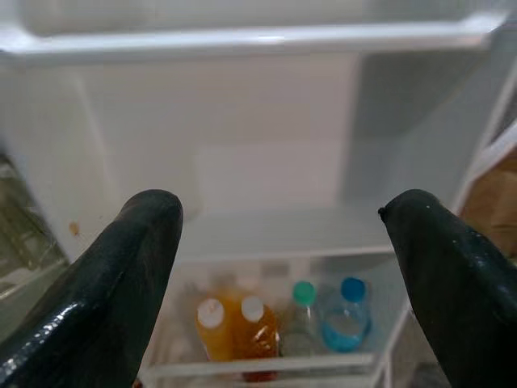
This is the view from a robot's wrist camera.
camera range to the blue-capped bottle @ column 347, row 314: 42.4 centimetres
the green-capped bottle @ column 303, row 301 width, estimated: 4.4 centimetres
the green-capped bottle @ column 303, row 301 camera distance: 42.9 centimetres
